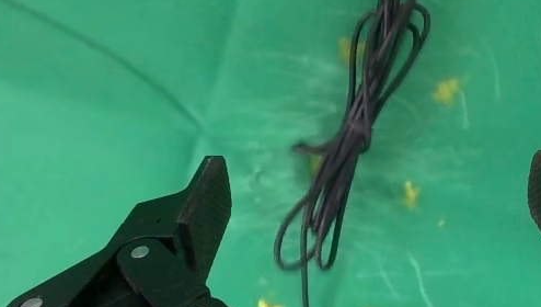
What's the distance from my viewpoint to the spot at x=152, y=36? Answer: The depth is 9.5 in.
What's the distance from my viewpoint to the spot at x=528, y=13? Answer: The depth is 9.8 in.
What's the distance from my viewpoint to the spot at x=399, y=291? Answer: The depth is 11.4 in.
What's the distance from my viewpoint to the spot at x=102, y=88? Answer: The depth is 9.7 in.
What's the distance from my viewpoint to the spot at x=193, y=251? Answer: The depth is 4.7 in.
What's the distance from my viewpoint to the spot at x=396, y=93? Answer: The depth is 10.1 in.
